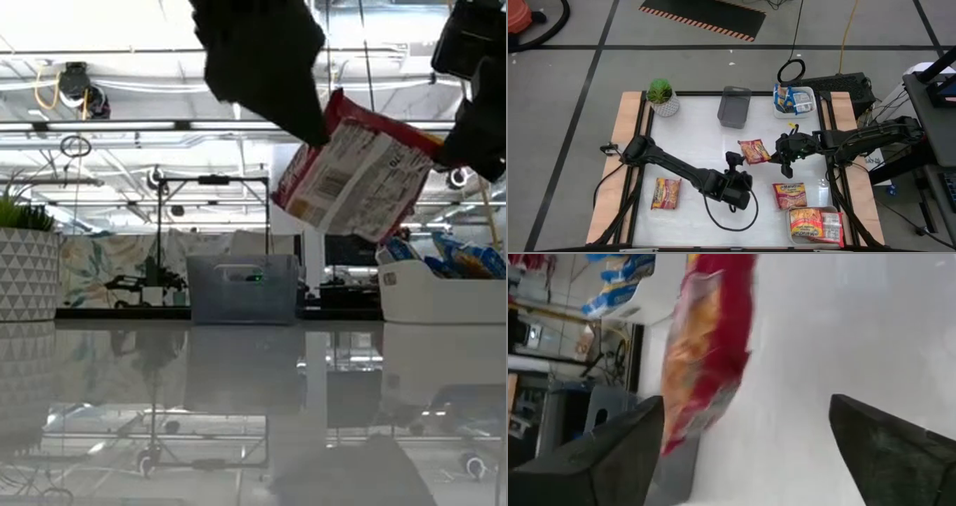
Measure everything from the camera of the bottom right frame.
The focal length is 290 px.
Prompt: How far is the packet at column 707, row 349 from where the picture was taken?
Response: Approximately 127 millimetres

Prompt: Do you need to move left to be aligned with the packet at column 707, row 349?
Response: Yes

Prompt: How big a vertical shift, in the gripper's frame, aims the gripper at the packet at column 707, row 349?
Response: Up 17 millimetres

